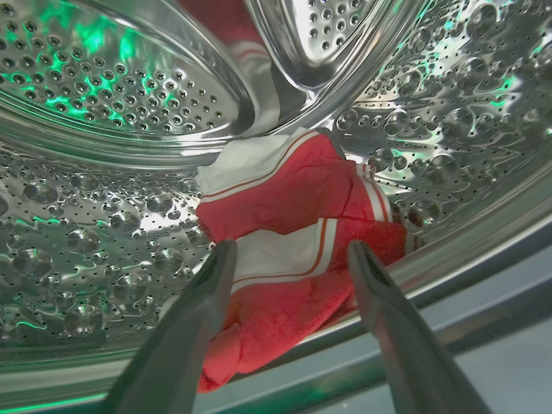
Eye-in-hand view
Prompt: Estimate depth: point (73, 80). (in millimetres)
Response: 243mm

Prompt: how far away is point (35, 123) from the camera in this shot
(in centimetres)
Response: 25.4cm

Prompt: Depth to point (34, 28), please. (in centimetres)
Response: 20.8cm

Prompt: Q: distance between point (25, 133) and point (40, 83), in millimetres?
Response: 49mm

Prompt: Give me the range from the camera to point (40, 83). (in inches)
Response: 9.3in

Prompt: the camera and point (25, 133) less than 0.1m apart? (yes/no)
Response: No

